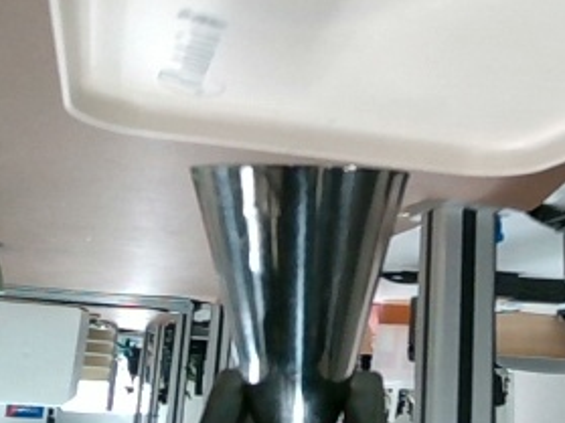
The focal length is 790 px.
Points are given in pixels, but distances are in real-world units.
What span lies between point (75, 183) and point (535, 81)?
1.186ft

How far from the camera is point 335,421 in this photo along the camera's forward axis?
0.467 feet

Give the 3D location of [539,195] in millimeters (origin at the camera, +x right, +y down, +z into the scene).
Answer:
(145, -9, 432)

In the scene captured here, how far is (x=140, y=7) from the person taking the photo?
25.3cm

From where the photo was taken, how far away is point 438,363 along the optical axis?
0.495 meters

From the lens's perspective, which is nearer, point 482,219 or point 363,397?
point 363,397

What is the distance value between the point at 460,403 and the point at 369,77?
10.48 inches

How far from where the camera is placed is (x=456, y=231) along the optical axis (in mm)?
507

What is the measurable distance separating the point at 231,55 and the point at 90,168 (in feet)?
0.809

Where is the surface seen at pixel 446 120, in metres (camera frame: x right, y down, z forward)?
(0.074, -0.041, 0.348)

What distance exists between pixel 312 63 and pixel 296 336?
0.174 meters

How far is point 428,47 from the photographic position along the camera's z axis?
0.876 ft

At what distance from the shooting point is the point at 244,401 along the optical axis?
0.493 ft

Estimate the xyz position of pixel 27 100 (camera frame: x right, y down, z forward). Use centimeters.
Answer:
(-11.8, -5.3, 37.3)

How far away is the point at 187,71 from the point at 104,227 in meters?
0.475

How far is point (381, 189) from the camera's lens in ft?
0.432

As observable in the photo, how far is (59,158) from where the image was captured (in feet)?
1.607

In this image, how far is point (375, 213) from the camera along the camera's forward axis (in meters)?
0.133

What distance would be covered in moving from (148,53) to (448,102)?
0.123 meters
